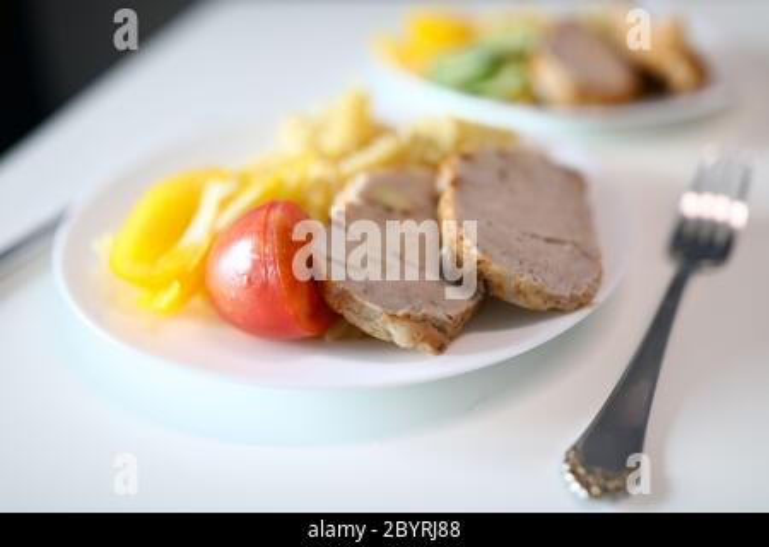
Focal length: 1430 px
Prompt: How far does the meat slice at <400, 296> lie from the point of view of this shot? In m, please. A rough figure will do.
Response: 0.63 m.

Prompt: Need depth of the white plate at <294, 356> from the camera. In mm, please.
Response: 616 mm.

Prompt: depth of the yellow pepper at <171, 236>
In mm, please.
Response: 675 mm.

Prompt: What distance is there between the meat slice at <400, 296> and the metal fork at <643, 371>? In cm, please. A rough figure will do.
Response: 11 cm.

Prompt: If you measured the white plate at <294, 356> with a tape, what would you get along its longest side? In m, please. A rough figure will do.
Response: 0.23 m.

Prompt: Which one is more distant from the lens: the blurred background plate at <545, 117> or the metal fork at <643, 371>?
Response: The blurred background plate.

